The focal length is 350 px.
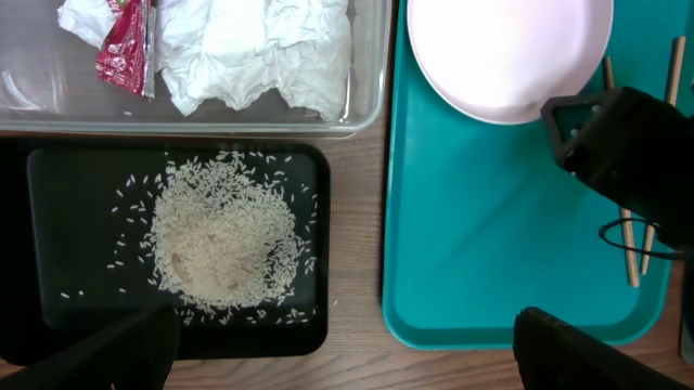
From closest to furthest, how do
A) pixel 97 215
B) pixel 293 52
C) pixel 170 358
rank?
pixel 170 358 < pixel 293 52 < pixel 97 215

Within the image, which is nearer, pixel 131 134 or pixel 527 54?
pixel 131 134

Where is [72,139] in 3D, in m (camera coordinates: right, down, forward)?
(-0.236, -0.049, 0.298)

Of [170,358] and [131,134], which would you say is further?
[131,134]

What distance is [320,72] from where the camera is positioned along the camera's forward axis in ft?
0.971

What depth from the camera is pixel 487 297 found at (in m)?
0.363

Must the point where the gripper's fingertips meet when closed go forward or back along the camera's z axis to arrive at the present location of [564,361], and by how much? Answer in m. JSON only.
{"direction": "back", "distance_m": 0.020}

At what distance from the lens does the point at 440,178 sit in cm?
33.9

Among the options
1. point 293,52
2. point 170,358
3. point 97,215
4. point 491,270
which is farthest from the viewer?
point 491,270

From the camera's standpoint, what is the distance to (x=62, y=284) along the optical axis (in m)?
0.318

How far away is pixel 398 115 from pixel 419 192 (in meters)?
0.075

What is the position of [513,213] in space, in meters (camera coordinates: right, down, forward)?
(0.166, 0.018, 0.352)

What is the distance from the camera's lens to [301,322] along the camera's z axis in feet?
1.136

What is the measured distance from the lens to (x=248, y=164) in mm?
318

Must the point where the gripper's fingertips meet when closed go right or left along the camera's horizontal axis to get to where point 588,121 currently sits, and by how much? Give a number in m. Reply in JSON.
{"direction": "right", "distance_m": 0.173}

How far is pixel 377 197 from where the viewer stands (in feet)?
1.107

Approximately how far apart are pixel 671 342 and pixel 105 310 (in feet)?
1.967

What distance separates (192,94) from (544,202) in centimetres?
34.3

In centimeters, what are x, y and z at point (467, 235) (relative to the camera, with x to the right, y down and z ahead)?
(11.9, 3.9, 35.1)

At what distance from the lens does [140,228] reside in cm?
31.6

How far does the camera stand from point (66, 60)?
29.1 centimetres

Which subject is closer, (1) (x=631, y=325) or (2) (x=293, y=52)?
(2) (x=293, y=52)

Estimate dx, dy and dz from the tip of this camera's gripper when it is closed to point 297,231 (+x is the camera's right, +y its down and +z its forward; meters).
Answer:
(-0.046, -0.001, 0.237)

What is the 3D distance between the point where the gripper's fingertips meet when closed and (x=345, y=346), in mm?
288

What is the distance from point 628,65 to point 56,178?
54.1 cm

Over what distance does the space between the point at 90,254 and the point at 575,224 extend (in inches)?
18.51

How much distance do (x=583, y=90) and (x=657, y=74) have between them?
7.8 cm
